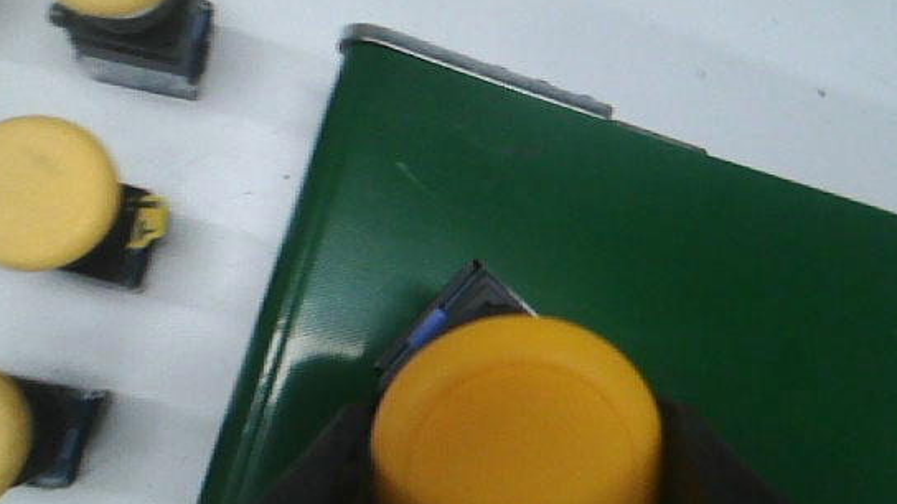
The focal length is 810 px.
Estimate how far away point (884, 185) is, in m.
0.348
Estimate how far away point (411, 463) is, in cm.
10.2
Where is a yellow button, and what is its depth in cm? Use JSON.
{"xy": [516, 435], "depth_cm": 10.4}
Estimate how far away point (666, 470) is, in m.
0.099
